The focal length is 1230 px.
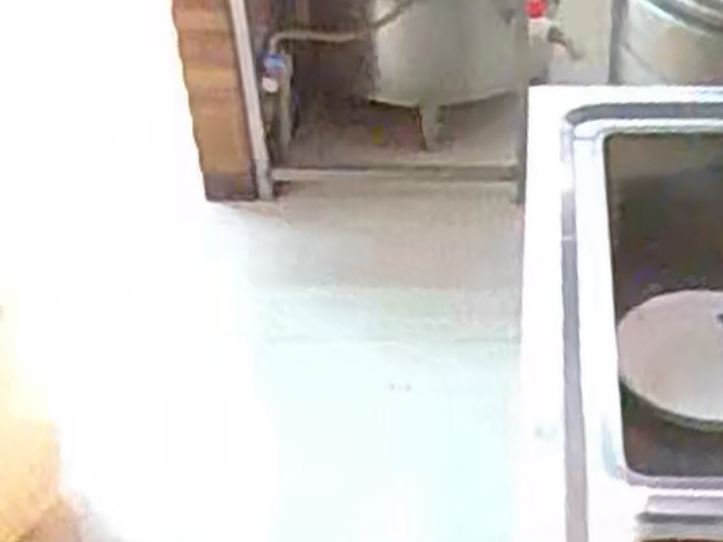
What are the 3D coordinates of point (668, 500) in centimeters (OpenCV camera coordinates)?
(20.2, 15.0, 79.7)

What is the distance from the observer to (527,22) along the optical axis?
9.433ft

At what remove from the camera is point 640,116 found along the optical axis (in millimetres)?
1202

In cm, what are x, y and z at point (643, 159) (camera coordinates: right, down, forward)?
(28.9, -11.4, 122.9)

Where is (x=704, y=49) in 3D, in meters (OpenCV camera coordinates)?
(0.369, -0.238, 1.279)

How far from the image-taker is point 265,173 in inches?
95.37

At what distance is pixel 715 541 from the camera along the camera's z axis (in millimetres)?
773

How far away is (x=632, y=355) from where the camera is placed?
1.124 meters

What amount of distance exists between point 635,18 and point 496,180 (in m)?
1.173

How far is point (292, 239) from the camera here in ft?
7.162

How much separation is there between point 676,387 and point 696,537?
1.163ft

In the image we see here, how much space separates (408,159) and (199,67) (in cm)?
47.4

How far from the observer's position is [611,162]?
122.6cm

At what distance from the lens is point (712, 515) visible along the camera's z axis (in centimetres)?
78.4

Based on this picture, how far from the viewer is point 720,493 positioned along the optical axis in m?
0.796
